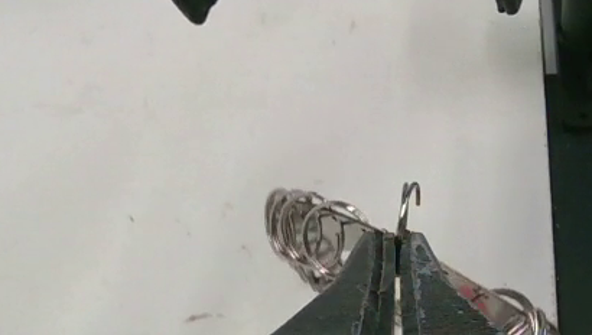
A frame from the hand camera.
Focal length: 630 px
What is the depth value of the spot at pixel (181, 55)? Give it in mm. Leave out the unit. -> 586
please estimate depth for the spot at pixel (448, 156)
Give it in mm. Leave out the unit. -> 436
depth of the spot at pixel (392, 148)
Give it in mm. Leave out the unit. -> 455
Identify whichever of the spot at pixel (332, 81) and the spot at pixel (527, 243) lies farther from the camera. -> spot at pixel (332, 81)
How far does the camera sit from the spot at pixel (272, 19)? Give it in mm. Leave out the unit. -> 584
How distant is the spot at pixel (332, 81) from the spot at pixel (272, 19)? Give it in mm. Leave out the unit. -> 108
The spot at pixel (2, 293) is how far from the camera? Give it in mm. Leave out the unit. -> 473
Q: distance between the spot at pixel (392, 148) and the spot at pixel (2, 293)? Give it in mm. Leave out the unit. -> 291
